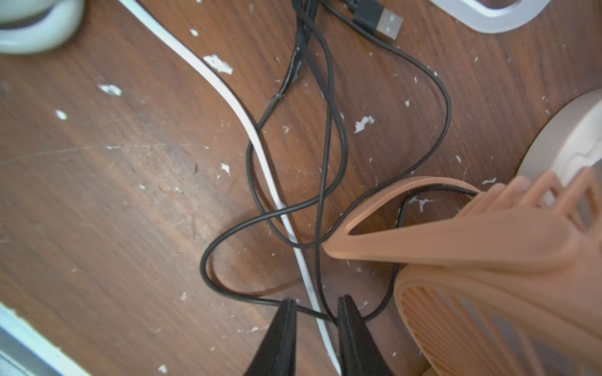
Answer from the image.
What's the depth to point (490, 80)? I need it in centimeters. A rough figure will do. 14
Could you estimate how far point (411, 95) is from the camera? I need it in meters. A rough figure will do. 0.13
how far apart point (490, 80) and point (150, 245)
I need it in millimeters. 229
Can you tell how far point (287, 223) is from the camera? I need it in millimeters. 122
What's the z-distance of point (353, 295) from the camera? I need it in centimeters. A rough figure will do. 14
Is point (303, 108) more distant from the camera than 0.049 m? Yes.
